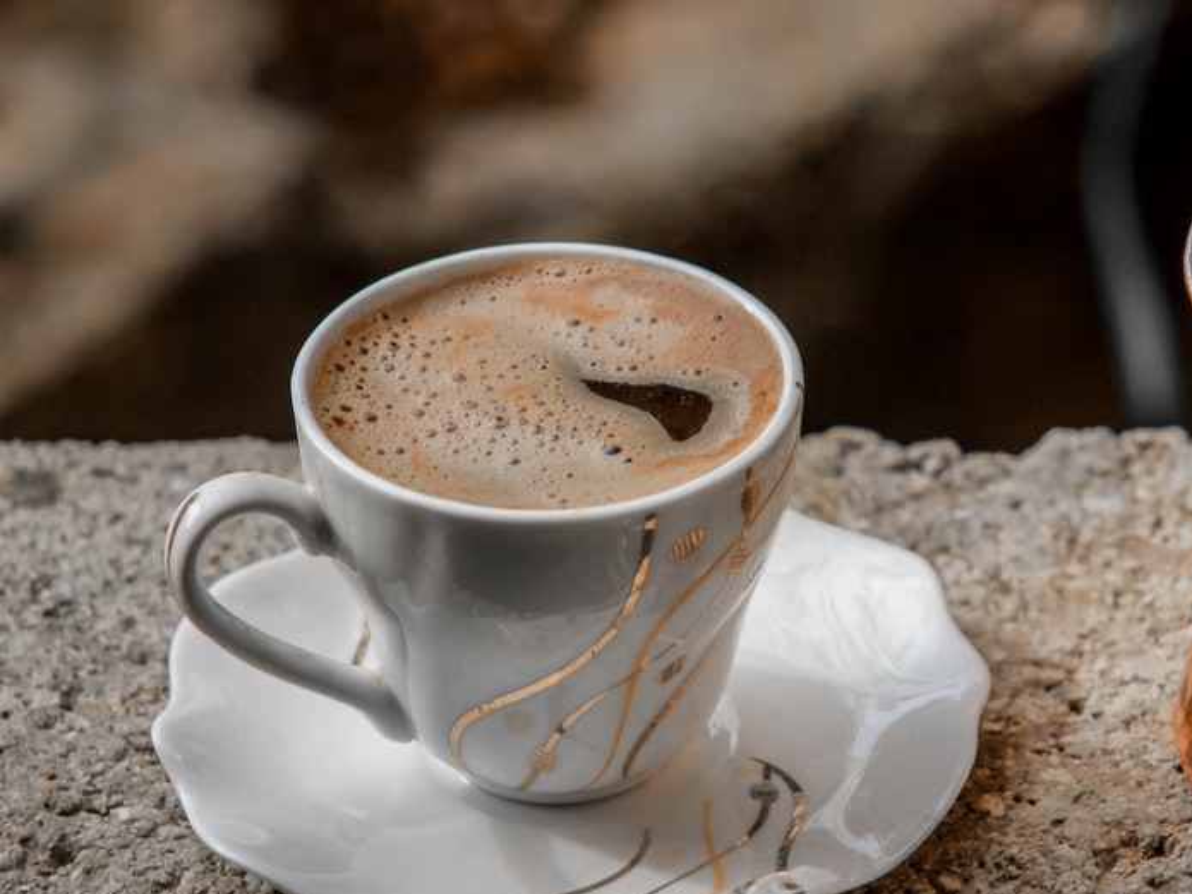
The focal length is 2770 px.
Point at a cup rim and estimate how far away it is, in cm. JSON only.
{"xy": [537, 253], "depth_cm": 39.1}
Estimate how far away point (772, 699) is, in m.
0.393
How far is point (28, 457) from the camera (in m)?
0.452
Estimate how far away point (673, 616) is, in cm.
35.6
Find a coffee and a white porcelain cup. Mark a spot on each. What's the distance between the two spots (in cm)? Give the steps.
Coffee: at (551, 385), depth ≈ 36.9 cm
White porcelain cup: at (517, 584), depth ≈ 34.3 cm
Offset across the image ≈ 2.6 cm
Depth offset = 36.9 - 34.3 = 2.6 cm
Straight-line distance = √(offset across the image² + depth offset²) = √(2.6² + 2.6²) = 3.7 cm
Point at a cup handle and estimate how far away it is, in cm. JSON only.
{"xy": [242, 630], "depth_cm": 36.0}
